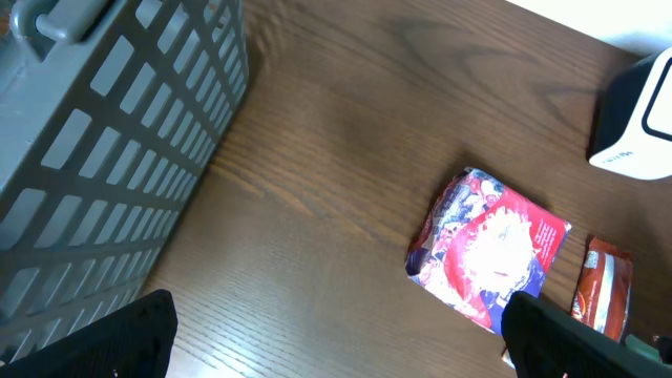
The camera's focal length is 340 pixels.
What distance is pixel [551, 53] from the camera at in cm? No need to be exact. Answer: 44 cm.
Which of pixel [26, 38] or pixel [286, 191] is the shorter distance from the camera? Answer: Pixel [26, 38].
What's the z-distance of pixel [131, 68] from the camera in cm? No need to be exact. Answer: 17 cm.
